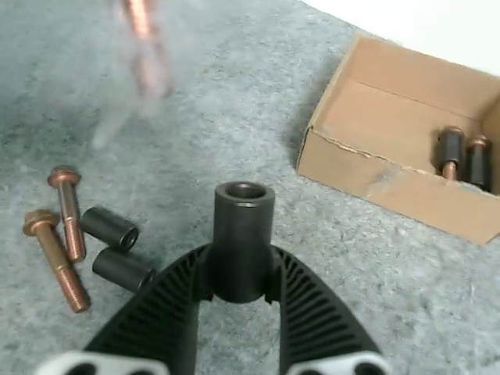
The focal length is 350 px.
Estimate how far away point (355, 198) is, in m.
0.275
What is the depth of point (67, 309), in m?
0.206
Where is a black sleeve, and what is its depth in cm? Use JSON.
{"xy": [244, 234], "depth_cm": 9.6}
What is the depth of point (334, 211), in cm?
26.5
